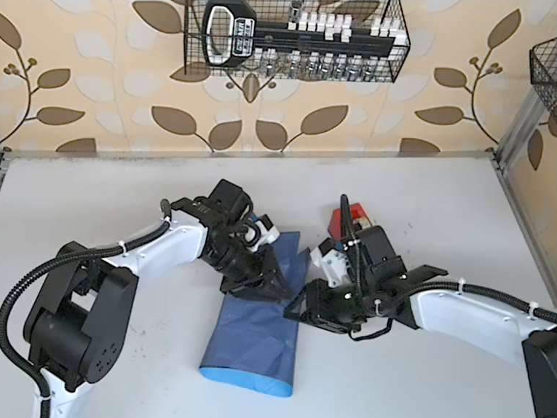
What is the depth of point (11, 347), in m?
0.525
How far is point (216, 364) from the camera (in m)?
0.848
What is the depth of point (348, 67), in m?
0.892
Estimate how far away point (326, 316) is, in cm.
81.5
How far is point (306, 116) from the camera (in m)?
1.183
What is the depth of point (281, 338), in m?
0.866
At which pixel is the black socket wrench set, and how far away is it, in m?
(311, 45), 0.847 m
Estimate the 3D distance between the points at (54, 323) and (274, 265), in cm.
40.2
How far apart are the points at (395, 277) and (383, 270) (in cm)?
2.0
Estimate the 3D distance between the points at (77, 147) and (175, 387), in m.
0.613
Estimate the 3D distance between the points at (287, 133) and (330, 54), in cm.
35.7
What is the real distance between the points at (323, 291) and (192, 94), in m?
0.528
